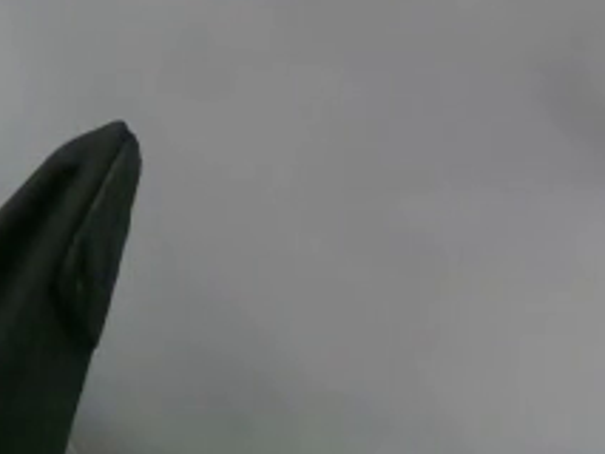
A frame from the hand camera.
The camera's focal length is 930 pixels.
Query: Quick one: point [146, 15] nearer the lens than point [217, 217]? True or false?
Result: true
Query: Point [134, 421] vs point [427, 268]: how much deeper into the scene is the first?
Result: about 22.7 cm
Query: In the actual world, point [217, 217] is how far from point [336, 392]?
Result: about 11.6 cm
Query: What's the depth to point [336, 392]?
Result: about 44.2 cm
